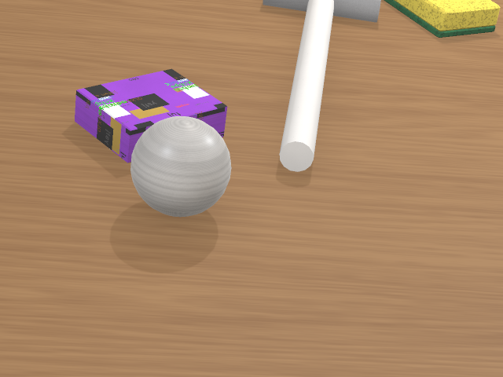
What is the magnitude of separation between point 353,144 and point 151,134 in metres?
0.21

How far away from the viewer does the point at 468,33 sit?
3.816 ft

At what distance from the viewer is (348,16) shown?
1.16 metres

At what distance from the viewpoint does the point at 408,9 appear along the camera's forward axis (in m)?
1.19

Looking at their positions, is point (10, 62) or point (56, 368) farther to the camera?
point (10, 62)

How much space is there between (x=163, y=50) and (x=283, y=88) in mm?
114

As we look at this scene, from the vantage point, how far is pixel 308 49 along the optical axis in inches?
40.41

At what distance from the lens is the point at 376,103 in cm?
100.9

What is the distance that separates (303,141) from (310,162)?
0.02 m

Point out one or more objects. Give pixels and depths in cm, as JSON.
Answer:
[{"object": "box", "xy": [143, 107], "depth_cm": 89.0}]

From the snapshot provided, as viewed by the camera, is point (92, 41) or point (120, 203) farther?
point (92, 41)

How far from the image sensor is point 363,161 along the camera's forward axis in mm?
918

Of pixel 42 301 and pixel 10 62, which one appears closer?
pixel 42 301

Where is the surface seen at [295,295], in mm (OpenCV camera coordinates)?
(27, 66, 755)

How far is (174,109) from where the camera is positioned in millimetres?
893

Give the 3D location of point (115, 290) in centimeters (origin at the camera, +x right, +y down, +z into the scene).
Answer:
(-8.2, 6.2, 73.6)

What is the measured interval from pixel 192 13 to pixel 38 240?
0.41m

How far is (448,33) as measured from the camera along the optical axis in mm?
1151
